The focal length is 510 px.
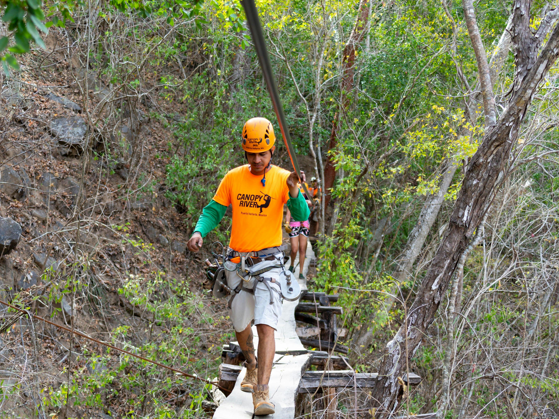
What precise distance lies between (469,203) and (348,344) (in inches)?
253

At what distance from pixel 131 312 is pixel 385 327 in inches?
227

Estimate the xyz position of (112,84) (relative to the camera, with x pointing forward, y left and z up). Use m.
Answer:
(9.27, 3.09, 2.30)

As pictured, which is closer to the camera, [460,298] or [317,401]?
[317,401]

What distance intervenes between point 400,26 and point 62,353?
31.3 ft

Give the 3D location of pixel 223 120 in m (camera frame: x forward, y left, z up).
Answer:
(10.89, 1.20, 1.89)

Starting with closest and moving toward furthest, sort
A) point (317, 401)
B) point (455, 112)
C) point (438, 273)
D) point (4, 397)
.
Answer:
point (4, 397) → point (438, 273) → point (317, 401) → point (455, 112)

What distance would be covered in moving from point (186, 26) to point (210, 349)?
20.7ft

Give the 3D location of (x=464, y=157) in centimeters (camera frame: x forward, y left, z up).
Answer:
(902, -313, 87)

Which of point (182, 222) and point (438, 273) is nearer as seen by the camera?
point (438, 273)

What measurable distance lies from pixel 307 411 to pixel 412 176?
9.02 meters

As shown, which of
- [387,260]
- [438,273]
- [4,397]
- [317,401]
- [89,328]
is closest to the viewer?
[4,397]

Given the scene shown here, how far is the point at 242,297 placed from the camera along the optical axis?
410 cm

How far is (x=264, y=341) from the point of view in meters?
3.85

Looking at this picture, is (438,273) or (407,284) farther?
(407,284)

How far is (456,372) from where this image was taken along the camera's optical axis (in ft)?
29.6

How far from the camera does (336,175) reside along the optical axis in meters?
13.9

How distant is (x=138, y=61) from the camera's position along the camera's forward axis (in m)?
8.56

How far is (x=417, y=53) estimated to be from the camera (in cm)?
1170

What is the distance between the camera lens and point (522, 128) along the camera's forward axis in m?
10.3

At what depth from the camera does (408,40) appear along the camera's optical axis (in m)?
11.7

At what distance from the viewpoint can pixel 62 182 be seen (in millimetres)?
8667

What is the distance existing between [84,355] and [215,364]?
1.99m
